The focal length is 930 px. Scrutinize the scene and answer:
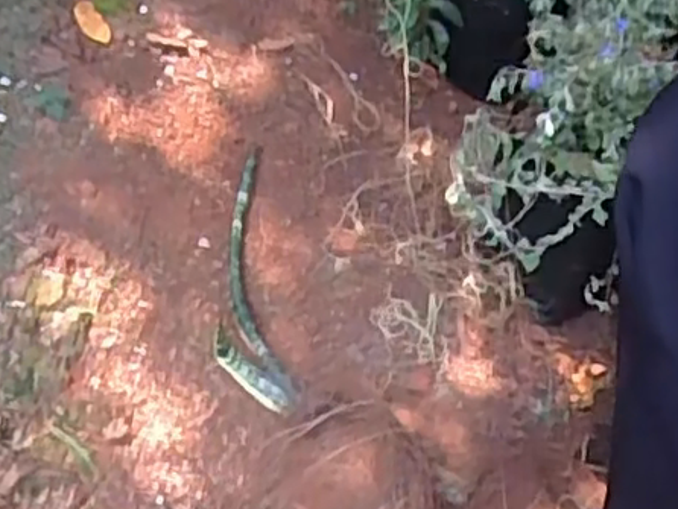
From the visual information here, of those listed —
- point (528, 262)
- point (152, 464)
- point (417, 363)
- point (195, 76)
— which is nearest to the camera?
point (528, 262)

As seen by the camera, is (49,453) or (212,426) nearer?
(49,453)

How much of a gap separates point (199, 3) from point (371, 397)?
18.23 inches

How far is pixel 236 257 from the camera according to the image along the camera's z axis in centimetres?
84.2

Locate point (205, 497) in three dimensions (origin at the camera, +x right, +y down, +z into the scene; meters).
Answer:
(-0.101, 0.187, 0.765)

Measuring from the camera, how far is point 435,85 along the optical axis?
1083 millimetres

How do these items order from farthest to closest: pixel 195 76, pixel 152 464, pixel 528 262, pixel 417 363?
1. pixel 195 76
2. pixel 417 363
3. pixel 152 464
4. pixel 528 262

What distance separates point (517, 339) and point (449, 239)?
0.400 ft

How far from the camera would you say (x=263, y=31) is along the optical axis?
0.998 m

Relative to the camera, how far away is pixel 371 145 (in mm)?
1007

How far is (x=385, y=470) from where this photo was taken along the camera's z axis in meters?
0.715

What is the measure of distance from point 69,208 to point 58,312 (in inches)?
3.42

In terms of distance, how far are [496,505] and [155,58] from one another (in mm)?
533

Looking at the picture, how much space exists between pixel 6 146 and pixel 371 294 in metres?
0.341

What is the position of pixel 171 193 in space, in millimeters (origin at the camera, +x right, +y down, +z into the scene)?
(-150, -57, 866)

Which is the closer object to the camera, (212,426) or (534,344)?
(212,426)

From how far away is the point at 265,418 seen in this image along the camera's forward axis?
81.1 centimetres

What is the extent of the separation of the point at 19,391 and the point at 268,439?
191 mm

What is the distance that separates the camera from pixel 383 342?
2.822 feet

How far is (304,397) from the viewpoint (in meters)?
0.767

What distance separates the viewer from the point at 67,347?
30.29 inches

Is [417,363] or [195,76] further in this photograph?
[195,76]

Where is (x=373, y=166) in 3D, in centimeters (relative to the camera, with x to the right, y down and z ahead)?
(3.7, -9.4, 99.1)
